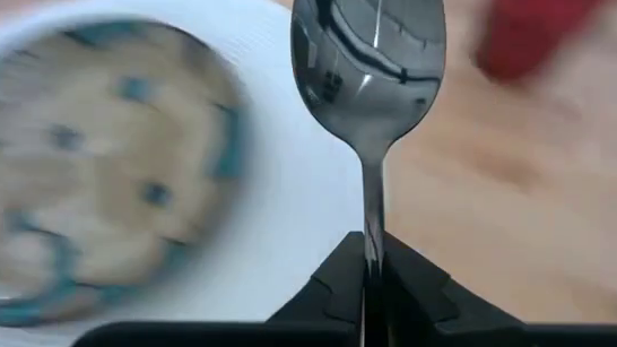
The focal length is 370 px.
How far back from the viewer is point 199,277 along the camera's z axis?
223 mm

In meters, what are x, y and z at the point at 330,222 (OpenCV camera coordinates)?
(0.014, 0.031, 0.231)

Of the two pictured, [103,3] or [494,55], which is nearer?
[494,55]

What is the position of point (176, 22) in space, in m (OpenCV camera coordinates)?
(-0.109, -0.125, 0.314)

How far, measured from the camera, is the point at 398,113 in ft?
0.309

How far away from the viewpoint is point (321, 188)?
24.1 cm

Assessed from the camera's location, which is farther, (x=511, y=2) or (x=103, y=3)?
(x=103, y=3)

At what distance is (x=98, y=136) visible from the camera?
263 millimetres

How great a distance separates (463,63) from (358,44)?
0.221m

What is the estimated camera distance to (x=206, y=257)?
0.747 ft

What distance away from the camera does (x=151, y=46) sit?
0.278m

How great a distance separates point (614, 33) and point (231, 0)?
1.030ft

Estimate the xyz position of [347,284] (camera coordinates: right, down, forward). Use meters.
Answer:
(0.008, 0.021, 0.070)

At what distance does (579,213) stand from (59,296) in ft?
1.034

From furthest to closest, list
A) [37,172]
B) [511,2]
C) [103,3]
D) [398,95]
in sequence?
[103,3] → [37,172] → [511,2] → [398,95]

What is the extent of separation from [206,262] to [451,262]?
149 millimetres

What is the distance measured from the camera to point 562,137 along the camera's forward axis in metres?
0.245

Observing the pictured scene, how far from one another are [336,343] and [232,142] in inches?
8.40

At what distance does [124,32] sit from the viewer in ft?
0.925

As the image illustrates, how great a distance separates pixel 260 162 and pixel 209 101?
5.6cm

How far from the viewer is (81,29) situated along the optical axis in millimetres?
285

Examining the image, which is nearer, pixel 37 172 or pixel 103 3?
pixel 37 172

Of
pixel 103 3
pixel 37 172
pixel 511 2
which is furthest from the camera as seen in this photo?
pixel 103 3
